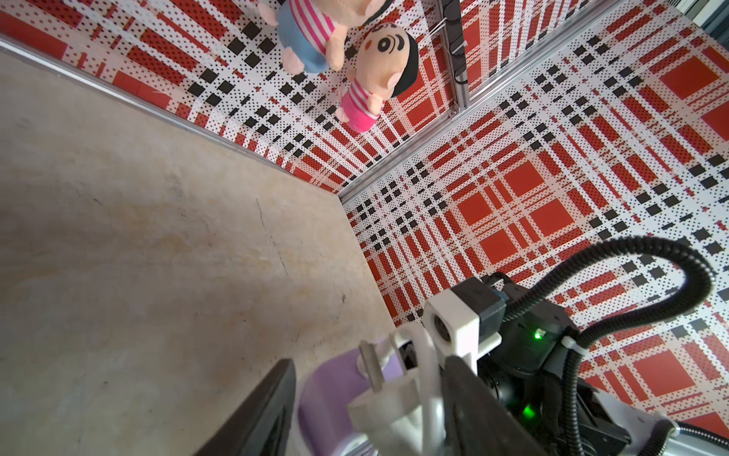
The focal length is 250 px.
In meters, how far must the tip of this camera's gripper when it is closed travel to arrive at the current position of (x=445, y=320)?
0.081

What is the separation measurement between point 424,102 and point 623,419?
26.04 inches

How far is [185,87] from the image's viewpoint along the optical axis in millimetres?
424

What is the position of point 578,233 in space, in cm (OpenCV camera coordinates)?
(51.4, 1.9, 62.5)

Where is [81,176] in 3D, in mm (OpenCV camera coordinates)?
(-292, -46, 259)

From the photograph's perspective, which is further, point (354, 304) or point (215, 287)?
point (354, 304)

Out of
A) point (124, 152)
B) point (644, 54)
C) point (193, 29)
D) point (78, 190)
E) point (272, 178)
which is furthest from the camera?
point (644, 54)

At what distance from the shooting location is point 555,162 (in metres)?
0.662

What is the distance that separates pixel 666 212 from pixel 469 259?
16.62 inches

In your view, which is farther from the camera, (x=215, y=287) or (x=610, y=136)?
(x=610, y=136)

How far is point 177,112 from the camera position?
0.438 metres

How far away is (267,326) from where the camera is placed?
0.356 metres

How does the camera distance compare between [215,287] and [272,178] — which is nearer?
[215,287]

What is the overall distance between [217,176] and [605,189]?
2.750 ft

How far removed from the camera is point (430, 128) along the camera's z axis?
2.561 feet

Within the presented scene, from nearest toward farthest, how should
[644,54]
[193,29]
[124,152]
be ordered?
[124,152], [193,29], [644,54]

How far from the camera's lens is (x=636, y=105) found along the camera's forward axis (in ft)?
1.984

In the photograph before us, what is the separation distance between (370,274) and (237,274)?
0.428 meters

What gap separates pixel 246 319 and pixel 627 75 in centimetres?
95.4

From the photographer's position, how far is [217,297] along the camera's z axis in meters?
0.316

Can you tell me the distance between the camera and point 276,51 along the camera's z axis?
16.97 inches

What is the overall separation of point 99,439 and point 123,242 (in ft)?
0.523

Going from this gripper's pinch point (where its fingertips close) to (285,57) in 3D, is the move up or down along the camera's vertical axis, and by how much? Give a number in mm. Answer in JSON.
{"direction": "up", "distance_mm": 261}

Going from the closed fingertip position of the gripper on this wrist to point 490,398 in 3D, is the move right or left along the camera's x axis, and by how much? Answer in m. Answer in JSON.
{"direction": "right", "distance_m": 0.034}

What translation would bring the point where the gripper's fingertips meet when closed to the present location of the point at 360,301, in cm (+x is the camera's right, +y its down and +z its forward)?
(-2.0, 11.9, 51.9)

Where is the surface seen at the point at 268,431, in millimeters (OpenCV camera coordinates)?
(-29, 57, 75)

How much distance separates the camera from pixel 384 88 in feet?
1.424
